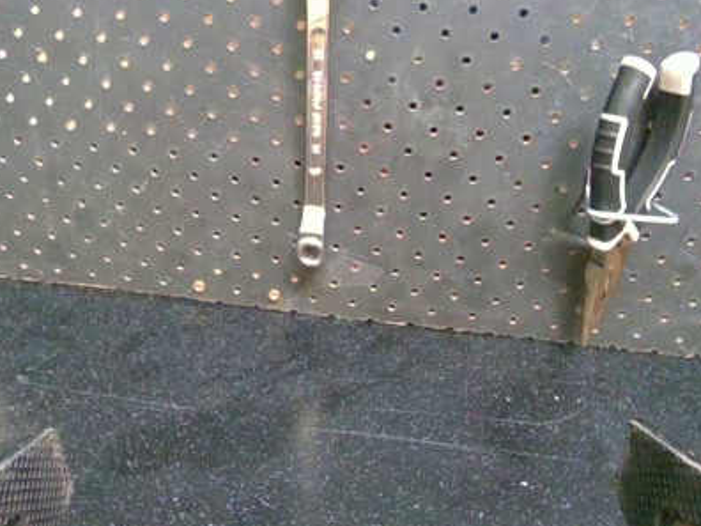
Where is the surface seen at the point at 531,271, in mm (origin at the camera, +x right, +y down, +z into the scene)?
(111, 5, 356)

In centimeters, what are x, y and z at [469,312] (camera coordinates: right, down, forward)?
(7.7, 3.2, 37.4)

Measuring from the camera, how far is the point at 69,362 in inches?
13.14

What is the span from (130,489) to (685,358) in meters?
0.335

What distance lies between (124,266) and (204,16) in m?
0.175

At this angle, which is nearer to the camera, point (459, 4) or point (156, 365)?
point (459, 4)

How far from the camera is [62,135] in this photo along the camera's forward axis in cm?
35.0

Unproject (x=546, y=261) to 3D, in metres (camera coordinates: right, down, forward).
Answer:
(0.118, -0.001, 0.352)

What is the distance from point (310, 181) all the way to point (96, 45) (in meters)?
0.147

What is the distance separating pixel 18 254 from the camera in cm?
39.3

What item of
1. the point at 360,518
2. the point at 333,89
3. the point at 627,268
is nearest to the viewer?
the point at 360,518

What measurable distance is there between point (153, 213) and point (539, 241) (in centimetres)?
24.2

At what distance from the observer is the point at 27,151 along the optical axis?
1.173 feet

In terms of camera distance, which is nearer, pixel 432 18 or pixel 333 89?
pixel 432 18

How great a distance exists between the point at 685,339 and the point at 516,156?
0.534ft

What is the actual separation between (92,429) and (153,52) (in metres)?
0.210

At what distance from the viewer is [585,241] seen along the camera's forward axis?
1.132ft

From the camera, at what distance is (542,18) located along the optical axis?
294 mm

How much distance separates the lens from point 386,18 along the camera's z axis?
301 millimetres

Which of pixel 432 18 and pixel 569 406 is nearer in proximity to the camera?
pixel 432 18

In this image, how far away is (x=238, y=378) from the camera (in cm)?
33.2

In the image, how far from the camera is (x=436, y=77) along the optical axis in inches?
12.27

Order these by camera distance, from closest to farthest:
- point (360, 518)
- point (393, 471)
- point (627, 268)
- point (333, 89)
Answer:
1. point (360, 518)
2. point (393, 471)
3. point (333, 89)
4. point (627, 268)
